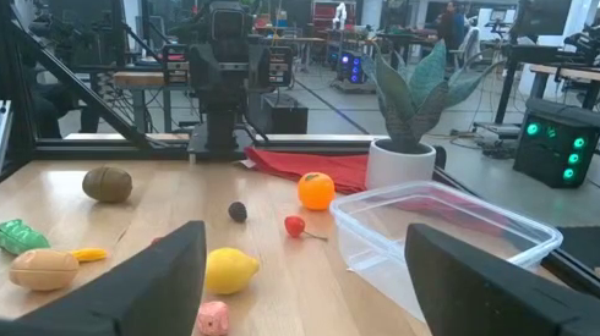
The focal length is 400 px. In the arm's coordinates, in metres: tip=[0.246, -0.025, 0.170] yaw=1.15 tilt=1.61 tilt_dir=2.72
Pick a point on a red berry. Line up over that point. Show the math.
Red berry: pixel (294, 221)
Where the gripper would land: below the image
Error right in the image: about 0.027 m
Error up in the image: about 0.352 m
Image right, in the arm's axes = (cos(yaw), sin(yaw)) = (cos(1.15), sin(1.15)) = (0.408, 0.913)
Image up, in the arm's axes = (-sin(yaw), cos(yaw)) = (-0.913, 0.408)
Move = error right * image right + error up * image up = 0.027 * (0.408, 0.913) + 0.352 * (-0.913, 0.408) = (-0.310, 0.168) m
Target = tip + move = (0.246, -0.025) + (-0.310, 0.168) = (-0.064, 0.143) m
Distance to move = sqrt((-0.310)^2 + 0.168^2) = 0.353 m
Lined up before moving (within 0.02 m)? 0.353 >= 0.02, so no
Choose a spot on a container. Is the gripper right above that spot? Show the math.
Container: pixel (375, 214)
Where the gripper would land: below the image
Error right in the image: about 0.116 m
Error up in the image: about 0.325 m
Image right, in the arm's axes = (cos(yaw), sin(yaw)) = (cos(1.15), sin(1.15)) = (0.408, 0.913)
Image up, in the arm's axes = (-sin(yaw), cos(yaw)) = (-0.913, 0.408)
Move = error right * image right + error up * image up = 0.116 * (0.408, 0.913) + 0.325 * (-0.913, 0.408) = (-0.249, 0.239) m
Target = tip + move = (0.246, -0.025) + (-0.249, 0.239) = (-0.003, 0.214) m
Distance to move = sqrt((-0.249)^2 + 0.239^2) = 0.345 m
Lined up (within 0.02 m)? 0.345 >= 0.02, so no
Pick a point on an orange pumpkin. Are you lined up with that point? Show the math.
Orange pumpkin: pixel (315, 185)
Where the gripper would land: below the image
Error right in the image: about 0.059 m
Error up in the image: about 0.425 m
Image right, in the arm's axes = (cos(yaw), sin(yaw)) = (cos(1.15), sin(1.15)) = (0.408, 0.913)
Image up, in the arm's axes = (-sin(yaw), cos(yaw)) = (-0.913, 0.408)
Move = error right * image right + error up * image up = 0.059 * (0.408, 0.913) + 0.425 * (-0.913, 0.408) = (-0.364, 0.227) m
Target = tip + move = (0.246, -0.025) + (-0.364, 0.227) = (-0.118, 0.202) m
Distance to move = sqrt((-0.364)^2 + 0.227^2) = 0.429 m
Lined up (within 0.02 m)? 0.429 >= 0.02, so no
